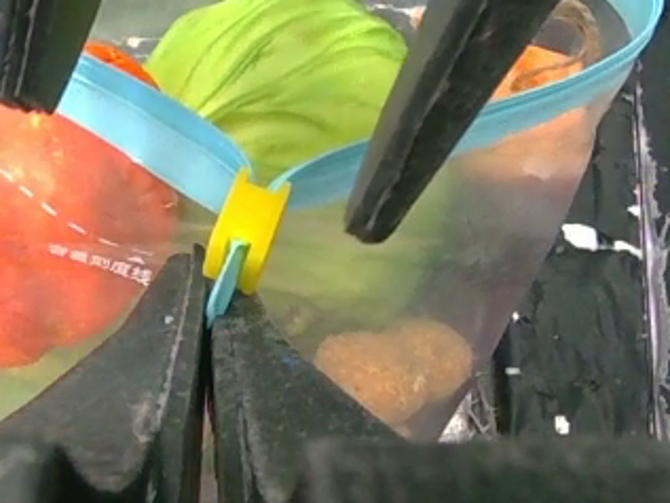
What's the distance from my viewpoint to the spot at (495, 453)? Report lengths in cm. ~3.6 centimeters.
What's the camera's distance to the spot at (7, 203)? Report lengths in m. ~0.144 meters.
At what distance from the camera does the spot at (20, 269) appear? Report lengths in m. ~0.147 meters.
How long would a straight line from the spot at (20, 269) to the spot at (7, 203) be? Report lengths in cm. ~1.1 centimeters.
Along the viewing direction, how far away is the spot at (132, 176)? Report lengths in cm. ~14.0 centimeters.
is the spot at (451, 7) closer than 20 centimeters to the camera Yes.
